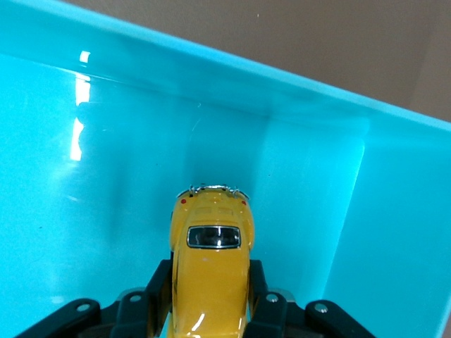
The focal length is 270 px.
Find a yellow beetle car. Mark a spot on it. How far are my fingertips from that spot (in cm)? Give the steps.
Where the fingertips would meet: pixel (210, 275), depth ≈ 16.4 cm
Yellow beetle car: pixel (212, 223), depth ≈ 13.5 cm
Forward = object depth − fingertip depth = 13.5 − 16.4 = -2.9 cm
Right of the fingertips ≈ 0.3 cm
Down from the fingertips ≈ -3.7 cm
Straight-line distance = √(forward² + right² + down²) = √((-2.9)² + 0.3² + (-3.7)²) = 4.7 cm
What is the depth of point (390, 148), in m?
0.226
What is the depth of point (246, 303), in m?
0.131
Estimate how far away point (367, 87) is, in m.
0.238
